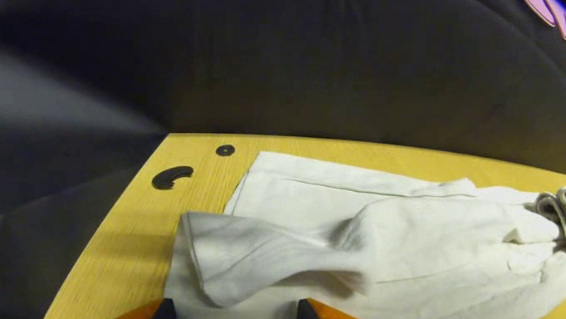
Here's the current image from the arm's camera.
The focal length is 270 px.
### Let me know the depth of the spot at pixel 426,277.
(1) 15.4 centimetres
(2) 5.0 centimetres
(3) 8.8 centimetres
(1)

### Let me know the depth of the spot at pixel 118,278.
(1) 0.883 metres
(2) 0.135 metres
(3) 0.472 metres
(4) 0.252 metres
(2)

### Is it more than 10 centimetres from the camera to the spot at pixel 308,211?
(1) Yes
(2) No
(1)

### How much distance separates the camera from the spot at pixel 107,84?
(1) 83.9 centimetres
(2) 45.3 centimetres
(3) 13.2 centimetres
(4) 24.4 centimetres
(4)

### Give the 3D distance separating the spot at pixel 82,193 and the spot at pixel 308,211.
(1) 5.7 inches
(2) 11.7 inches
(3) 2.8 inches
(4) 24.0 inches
(2)

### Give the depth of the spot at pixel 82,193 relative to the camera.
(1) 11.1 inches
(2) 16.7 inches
(1)

